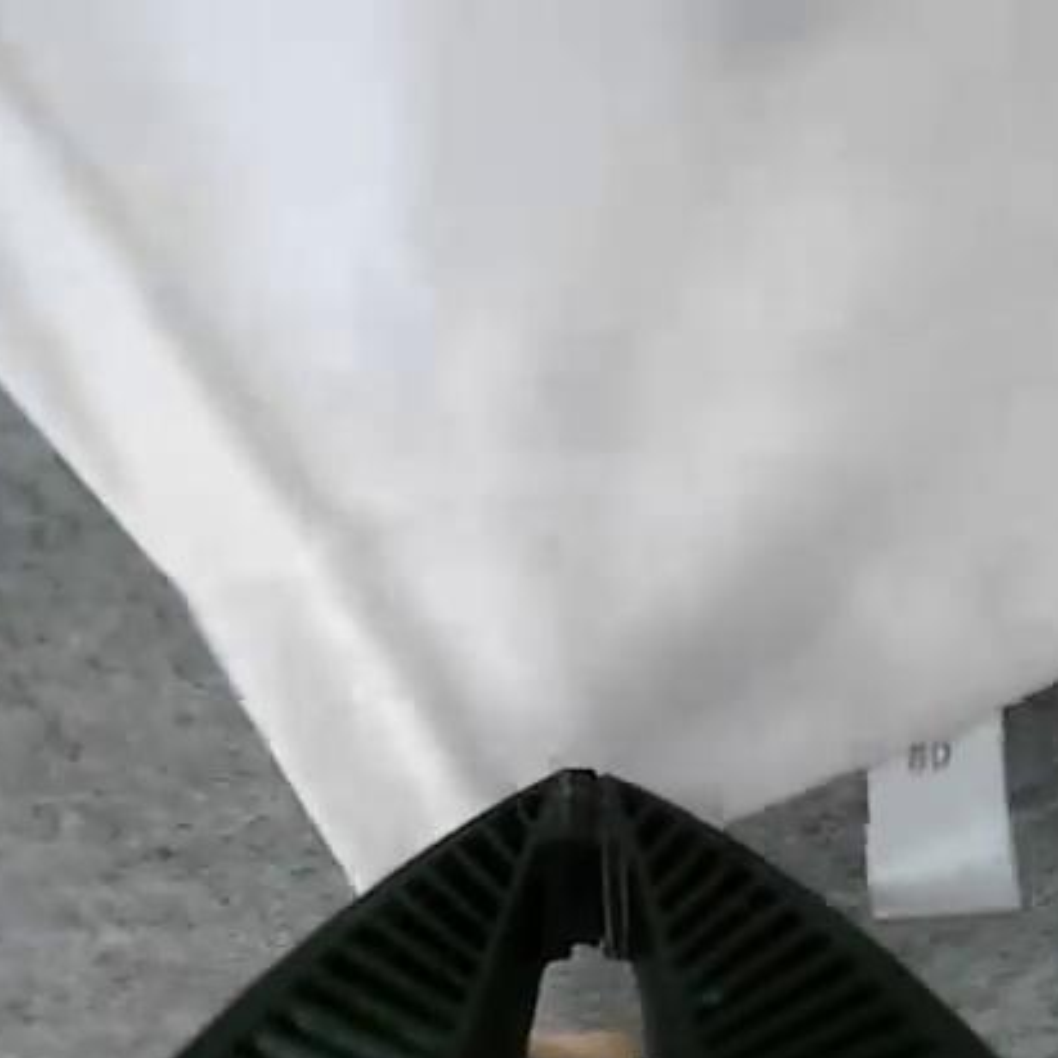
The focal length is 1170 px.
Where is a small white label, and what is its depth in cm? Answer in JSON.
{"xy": [940, 825], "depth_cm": 17.1}
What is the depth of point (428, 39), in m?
0.096
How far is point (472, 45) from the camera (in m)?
0.096
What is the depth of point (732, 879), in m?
0.110
